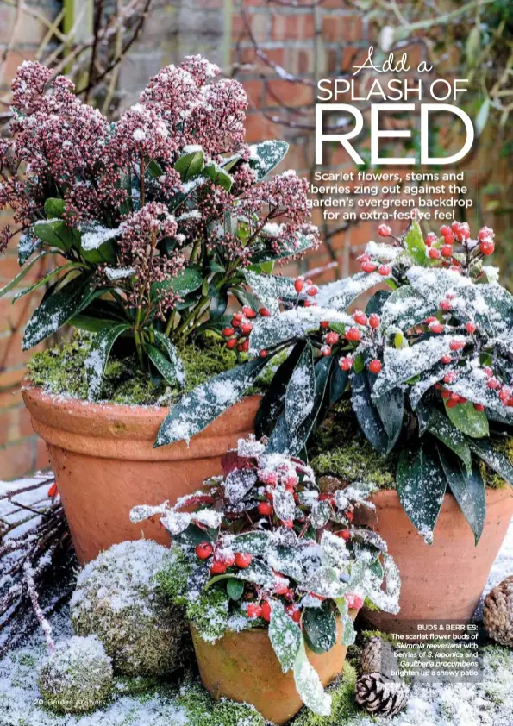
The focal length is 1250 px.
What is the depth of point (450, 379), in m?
0.947
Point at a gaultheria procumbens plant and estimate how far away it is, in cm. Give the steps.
Pixel: (276, 560)
Endpoints: (190, 495), (353, 629)
Size in pixels = √((353 - 190)² + (629 - 495)²) = 211 px
Physical size ≈ 15.4 cm
Distance = focal length · physical size / size in pixels = 1250 · 15.4 / 211 = 91.2 cm
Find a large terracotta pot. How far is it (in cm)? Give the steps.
Pixel: (125, 463)
Endpoints: (54, 470), (251, 430)
Size in pixels = √((251 - 54)² + (470 - 430)²) = 201 px
Physical size ≈ 16.4 cm
Distance = focal length · physical size / size in pixels = 1250 · 16.4 / 201 = 102.0 cm
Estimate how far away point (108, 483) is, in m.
1.031
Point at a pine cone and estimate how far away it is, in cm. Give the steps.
Pixel: (380, 694)
Endpoints: (356, 686), (405, 703)
Size in pixels = √((405 - 356)² + (703 - 686)²) = 52 px
Physical size ≈ 3.9 cm
Distance = focal length · physical size / size in pixels = 1250 · 3.9 / 52 = 93.8 cm
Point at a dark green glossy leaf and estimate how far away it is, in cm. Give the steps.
Pixel: (422, 486)
Endpoints: (421, 439), (428, 543)
Size in pixels = √((428 - 421)² + (543 - 439)²) = 104 px
Physical size ≈ 8.1 cm
Distance = focal length · physical size / size in pixels = 1250 · 8.1 / 104 = 97.4 cm
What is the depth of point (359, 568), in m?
0.919
